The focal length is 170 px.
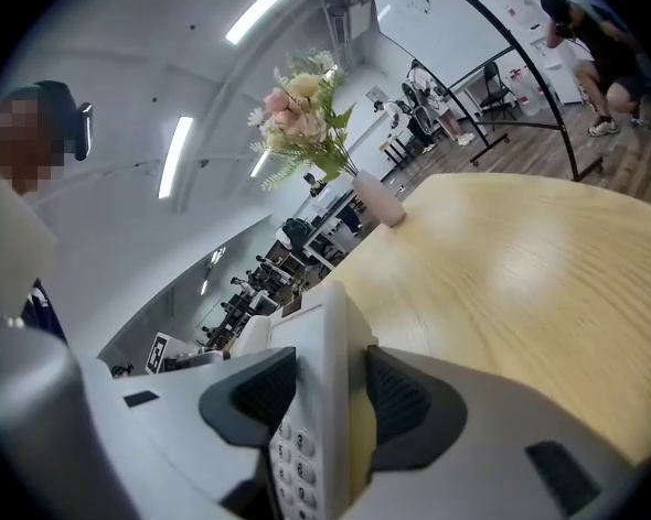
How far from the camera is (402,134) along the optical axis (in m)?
4.132

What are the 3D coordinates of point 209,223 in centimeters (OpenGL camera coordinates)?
(-303.2, 98.1, -382.7)

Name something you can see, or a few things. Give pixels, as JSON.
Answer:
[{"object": "phone", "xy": [315, 372]}]

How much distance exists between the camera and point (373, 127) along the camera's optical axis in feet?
14.226

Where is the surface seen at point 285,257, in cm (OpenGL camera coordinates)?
(-164.7, 11.8, -672.5)

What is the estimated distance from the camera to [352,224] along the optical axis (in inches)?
137.14

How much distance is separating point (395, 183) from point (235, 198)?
16.070ft

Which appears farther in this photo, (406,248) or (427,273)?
(406,248)

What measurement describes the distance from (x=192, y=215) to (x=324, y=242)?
11.513 ft

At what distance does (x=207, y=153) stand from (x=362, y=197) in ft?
14.348

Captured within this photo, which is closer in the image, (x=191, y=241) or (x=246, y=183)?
(x=191, y=241)

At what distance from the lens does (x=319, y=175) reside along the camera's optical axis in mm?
5244

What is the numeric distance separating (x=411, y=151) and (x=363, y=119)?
69.57 inches

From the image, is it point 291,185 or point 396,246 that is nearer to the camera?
point 396,246

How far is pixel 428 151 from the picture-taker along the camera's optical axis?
321.9cm

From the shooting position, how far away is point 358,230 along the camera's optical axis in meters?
3.576

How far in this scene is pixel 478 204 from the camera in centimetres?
16.2

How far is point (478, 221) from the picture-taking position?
0.491ft
